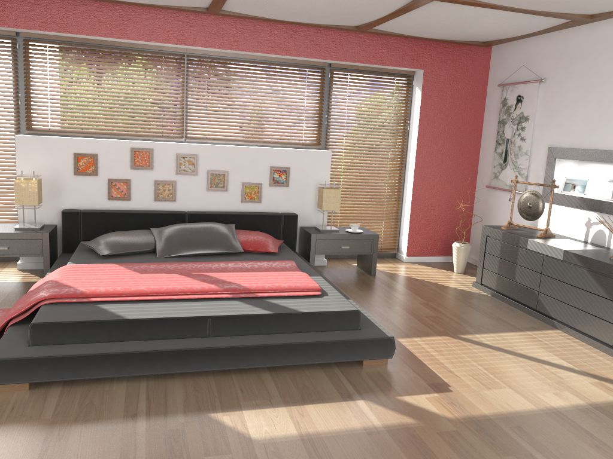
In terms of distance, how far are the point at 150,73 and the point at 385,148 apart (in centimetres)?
256

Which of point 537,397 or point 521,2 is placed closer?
point 537,397

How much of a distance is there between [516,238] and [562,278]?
60 centimetres

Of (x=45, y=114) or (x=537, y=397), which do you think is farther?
(x=45, y=114)

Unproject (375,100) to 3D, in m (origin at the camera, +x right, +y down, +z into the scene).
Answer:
(0.75, -1.40, 5.74)

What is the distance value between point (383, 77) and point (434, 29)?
3.63ft

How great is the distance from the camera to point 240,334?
10.1 ft

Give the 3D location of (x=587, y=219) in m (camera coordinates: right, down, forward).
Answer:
(2.39, -0.09, 4.52)

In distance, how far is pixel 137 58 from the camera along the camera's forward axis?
5010mm

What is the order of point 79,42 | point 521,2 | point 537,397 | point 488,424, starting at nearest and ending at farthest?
point 488,424, point 537,397, point 521,2, point 79,42

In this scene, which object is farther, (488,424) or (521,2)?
(521,2)

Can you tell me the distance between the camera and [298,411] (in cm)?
263

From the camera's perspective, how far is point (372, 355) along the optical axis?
3157 millimetres

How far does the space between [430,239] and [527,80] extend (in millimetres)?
1932

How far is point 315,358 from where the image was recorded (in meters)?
3.06

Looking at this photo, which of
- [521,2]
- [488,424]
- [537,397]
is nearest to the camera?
[488,424]

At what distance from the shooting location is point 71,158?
476 cm

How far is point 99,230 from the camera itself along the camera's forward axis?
4.76 metres

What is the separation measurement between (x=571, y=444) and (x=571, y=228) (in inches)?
105

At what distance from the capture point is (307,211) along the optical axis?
5.47m

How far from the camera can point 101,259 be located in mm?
4116

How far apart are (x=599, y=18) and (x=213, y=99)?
11.2ft

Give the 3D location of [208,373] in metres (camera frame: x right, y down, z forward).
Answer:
(-0.55, 0.81, 2.98)
